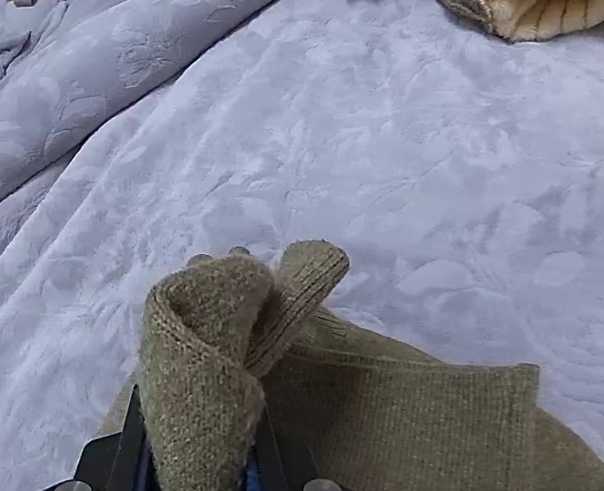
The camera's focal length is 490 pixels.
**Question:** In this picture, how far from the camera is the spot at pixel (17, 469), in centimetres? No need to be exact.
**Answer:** 27 centimetres from the camera.

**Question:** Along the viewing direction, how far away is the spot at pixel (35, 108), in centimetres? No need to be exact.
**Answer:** It's 42 centimetres away.

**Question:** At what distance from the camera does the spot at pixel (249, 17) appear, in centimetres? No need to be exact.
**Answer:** Around 48 centimetres.

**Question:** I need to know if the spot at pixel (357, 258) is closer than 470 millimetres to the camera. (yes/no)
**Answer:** yes

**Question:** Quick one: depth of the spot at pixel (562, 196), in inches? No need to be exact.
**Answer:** The camera is 9 inches from the spot at pixel (562, 196).

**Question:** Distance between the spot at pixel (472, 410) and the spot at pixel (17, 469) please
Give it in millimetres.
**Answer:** Looks like 293 millimetres.

